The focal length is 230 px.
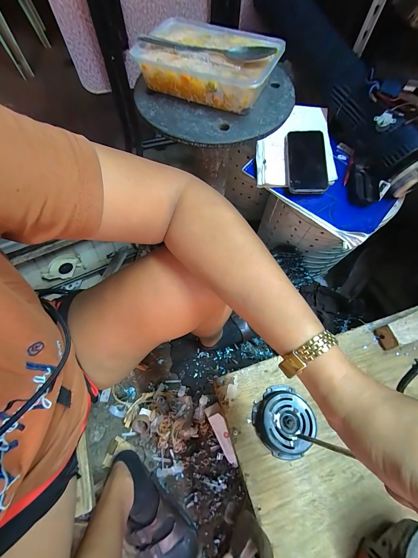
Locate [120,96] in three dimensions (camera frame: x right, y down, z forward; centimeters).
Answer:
(-26.2, -54.3, 69.4)

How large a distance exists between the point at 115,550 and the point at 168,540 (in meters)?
0.195

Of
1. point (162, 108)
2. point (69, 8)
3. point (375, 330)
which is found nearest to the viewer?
point (162, 108)

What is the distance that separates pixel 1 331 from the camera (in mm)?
188

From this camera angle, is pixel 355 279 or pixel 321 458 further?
pixel 355 279

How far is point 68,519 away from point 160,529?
0.773 feet

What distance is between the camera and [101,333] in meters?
0.337

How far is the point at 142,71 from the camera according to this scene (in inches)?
11.29

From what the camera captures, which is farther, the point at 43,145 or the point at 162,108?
the point at 162,108

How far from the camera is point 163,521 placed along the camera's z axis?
502 mm

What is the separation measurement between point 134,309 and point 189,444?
49.0 cm

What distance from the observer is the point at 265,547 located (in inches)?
10.58

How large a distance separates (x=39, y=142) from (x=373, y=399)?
282 millimetres

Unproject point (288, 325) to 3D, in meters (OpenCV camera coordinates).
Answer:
(0.061, 0.035, 0.179)

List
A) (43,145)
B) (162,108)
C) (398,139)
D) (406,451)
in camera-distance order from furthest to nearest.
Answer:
(398,139)
(162,108)
(43,145)
(406,451)

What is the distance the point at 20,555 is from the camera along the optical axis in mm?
324

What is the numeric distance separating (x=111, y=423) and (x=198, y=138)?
709mm

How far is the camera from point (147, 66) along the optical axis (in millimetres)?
277

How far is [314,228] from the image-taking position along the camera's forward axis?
520 mm

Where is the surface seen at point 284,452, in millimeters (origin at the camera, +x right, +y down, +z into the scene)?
(107, 247, 333)

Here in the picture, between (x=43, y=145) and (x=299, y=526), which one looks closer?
(x=43, y=145)

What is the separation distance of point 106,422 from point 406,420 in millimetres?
711

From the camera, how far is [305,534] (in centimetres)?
30.4
